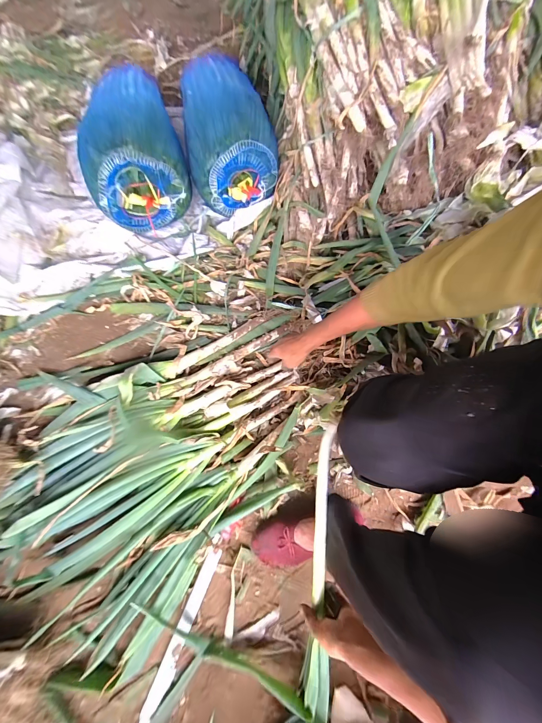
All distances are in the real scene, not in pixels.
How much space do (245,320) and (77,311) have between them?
1.678 ft

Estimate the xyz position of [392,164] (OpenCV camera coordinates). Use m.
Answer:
(0.318, -0.517, 0.689)

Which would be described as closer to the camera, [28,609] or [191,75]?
[28,609]

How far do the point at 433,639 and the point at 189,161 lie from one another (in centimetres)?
105.5

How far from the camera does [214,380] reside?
704 mm

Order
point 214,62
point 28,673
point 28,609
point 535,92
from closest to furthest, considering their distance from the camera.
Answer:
point 28,673 → point 28,609 → point 535,92 → point 214,62

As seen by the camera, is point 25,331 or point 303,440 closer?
point 303,440

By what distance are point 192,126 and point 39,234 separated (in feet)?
2.009

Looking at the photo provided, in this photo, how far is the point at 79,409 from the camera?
650 mm

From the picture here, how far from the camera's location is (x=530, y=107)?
0.662 metres

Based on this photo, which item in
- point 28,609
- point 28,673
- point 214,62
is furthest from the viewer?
point 214,62

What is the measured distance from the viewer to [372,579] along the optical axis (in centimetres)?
23.6

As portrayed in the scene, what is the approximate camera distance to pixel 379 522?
609 millimetres

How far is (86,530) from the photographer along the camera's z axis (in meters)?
0.591

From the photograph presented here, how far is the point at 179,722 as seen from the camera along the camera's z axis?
19.83 inches

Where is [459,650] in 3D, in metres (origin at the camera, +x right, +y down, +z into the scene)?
(0.126, 0.194, 0.176)

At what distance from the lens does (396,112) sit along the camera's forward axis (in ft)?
1.958

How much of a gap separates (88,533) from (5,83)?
1.686 meters

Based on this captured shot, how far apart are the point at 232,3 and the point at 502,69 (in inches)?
70.69

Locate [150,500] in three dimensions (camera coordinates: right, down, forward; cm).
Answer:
(-27.6, 31.8, 60.2)

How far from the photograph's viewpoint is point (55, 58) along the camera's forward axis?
1.155 m

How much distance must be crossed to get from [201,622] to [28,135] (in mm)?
1681

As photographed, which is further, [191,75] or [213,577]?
[191,75]
